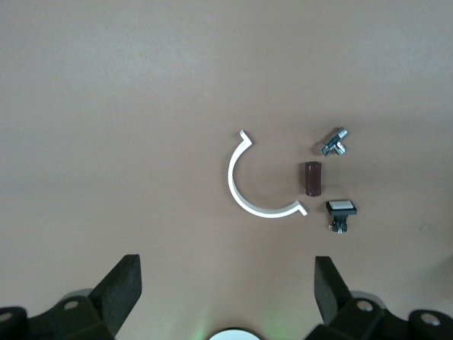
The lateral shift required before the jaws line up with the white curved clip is 4.5 centimeters right.
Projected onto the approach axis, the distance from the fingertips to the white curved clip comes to 40.2 centimeters.
